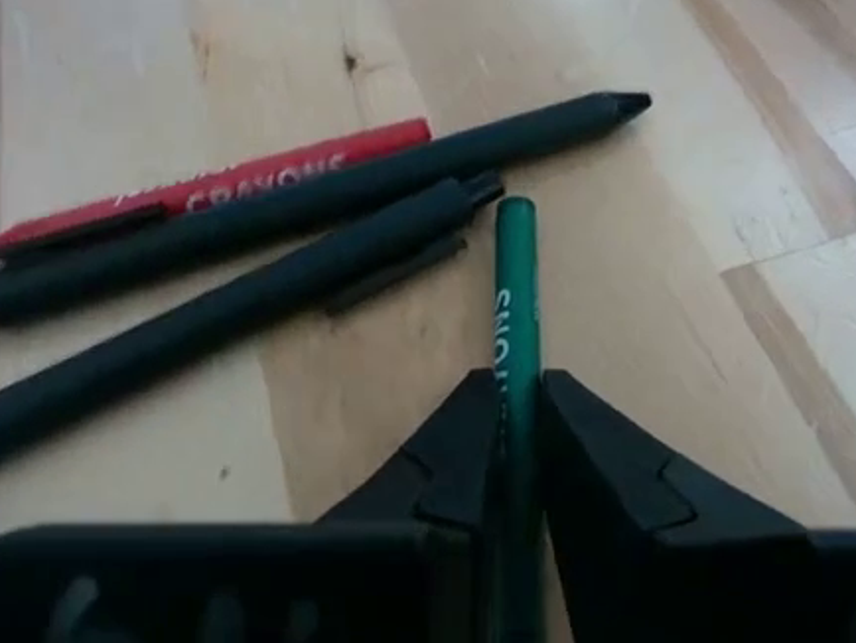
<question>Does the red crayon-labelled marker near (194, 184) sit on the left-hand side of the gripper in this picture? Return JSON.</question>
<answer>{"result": true}</answer>
